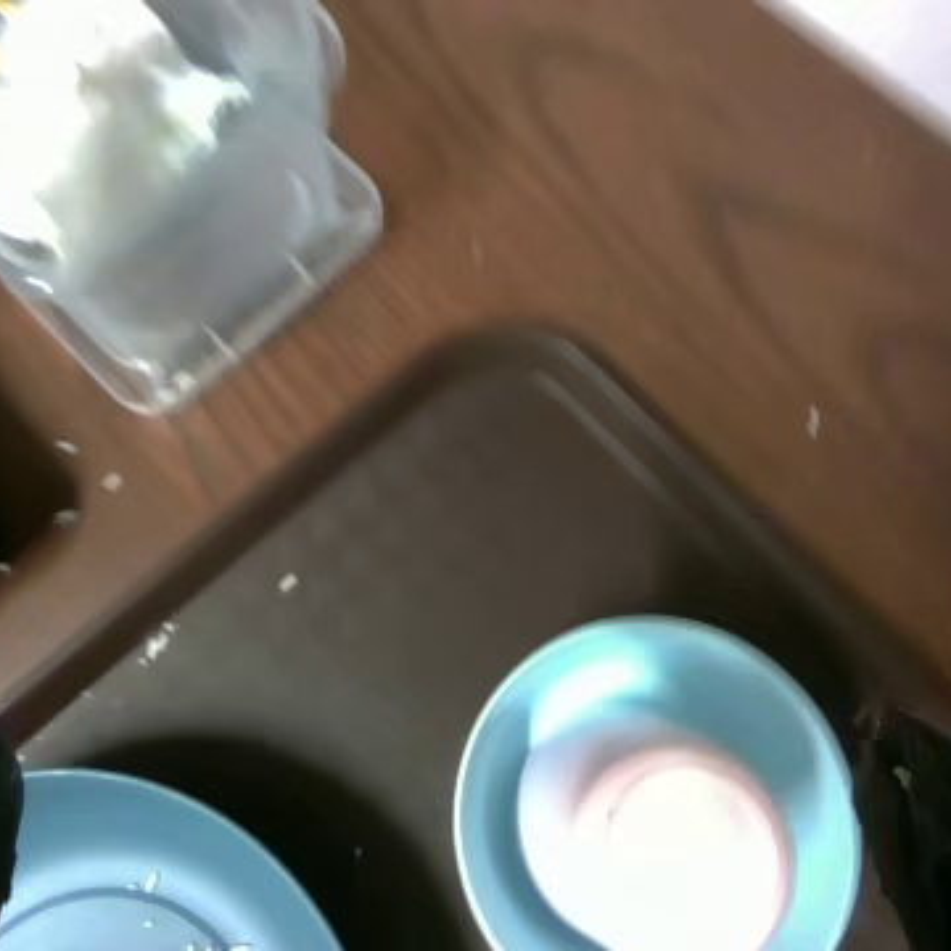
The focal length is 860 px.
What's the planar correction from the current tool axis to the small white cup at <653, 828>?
In gripper coordinates, pointing the fingers straight at the small white cup at <653, 828> calls for a shift of 5.7 centimeters to the right and 10.0 centimeters down.
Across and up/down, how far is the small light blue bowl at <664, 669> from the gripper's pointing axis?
Move the gripper 7.5 centimeters to the right and 9.9 centimeters down.
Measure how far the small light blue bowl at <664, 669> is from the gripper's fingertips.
Something like 19.5 centimeters.
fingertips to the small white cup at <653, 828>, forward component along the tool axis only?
Around 8.8 centimeters to go.
